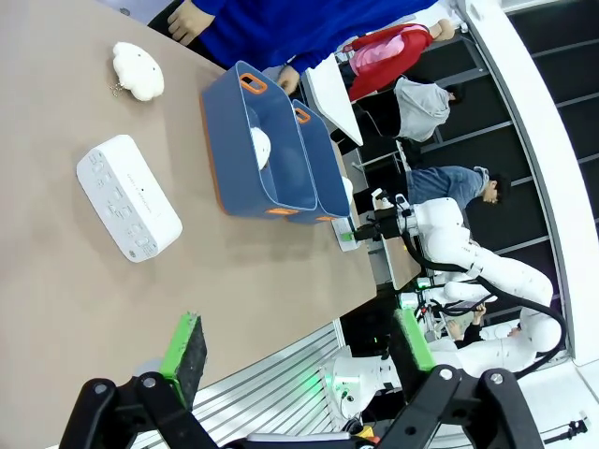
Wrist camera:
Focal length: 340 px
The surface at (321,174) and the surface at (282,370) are 52.0 cm apart.
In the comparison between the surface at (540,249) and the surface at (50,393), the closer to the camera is the surface at (50,393).
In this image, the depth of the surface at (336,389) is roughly 97.1 cm.
